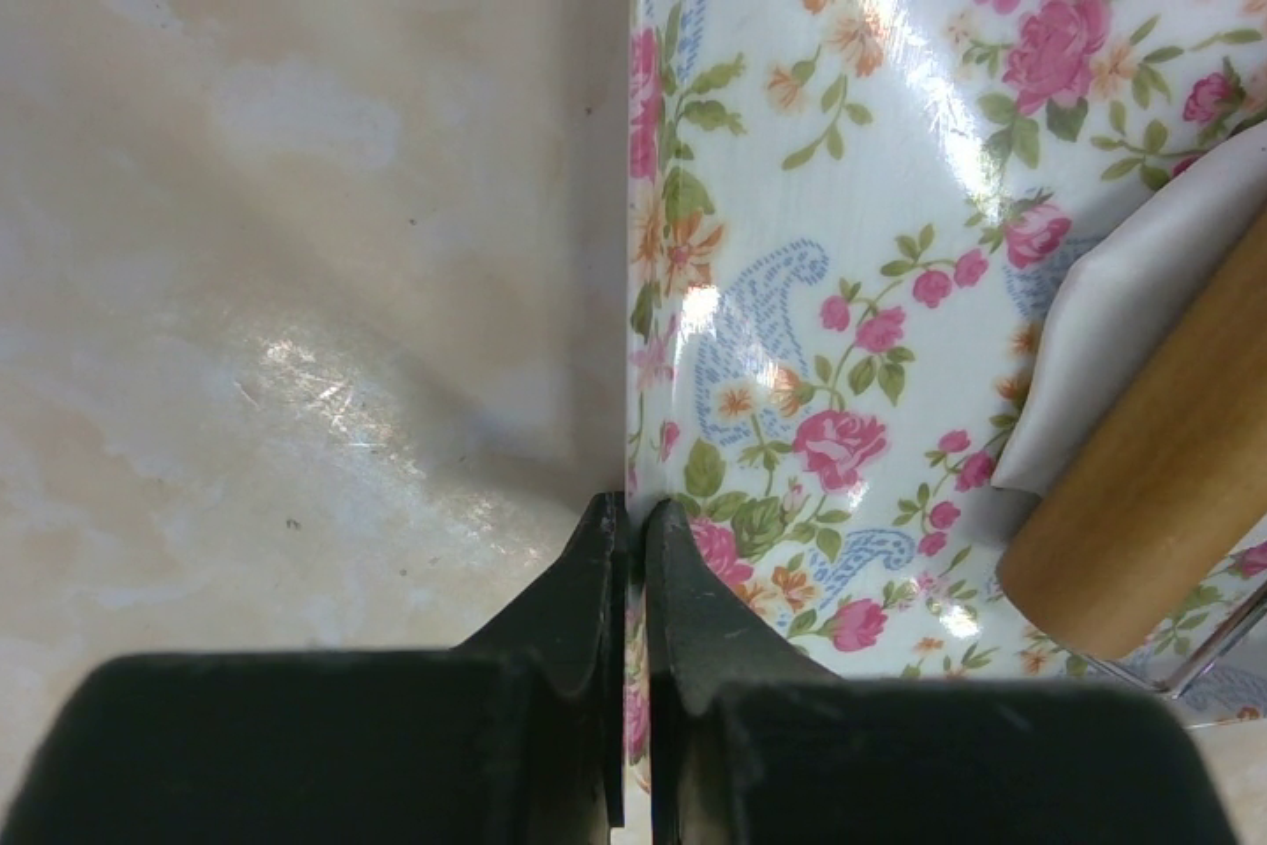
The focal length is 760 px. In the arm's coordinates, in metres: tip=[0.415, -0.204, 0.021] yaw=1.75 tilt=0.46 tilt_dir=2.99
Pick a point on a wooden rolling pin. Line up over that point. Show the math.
Wooden rolling pin: at (1246, 395)
Where the gripper would land: (634, 517)
Offset right in the image ≈ 0.100 m
Offset up in the image ≈ 0.032 m
Image right, in the arm's axes = (cos(yaw), sin(yaw)) = (cos(1.75), sin(1.75)) = (-0.178, 0.984)
Image up, in the arm's axes = (-sin(yaw), cos(yaw)) = (-0.984, -0.178)
Move = offset right × image right + offset up × image up = 0.100 × (-0.178, 0.984) + 0.032 × (-0.984, -0.178) = (-0.049, 0.093) m
Goal = tip + move = (0.415, -0.204) + (-0.049, 0.093) = (0.366, -0.111) m
Distance to move = √((-0.049)² + 0.093²) = 0.105 m
Lined up already (within 0.02 m)? 0.105 ≥ 0.02, so no
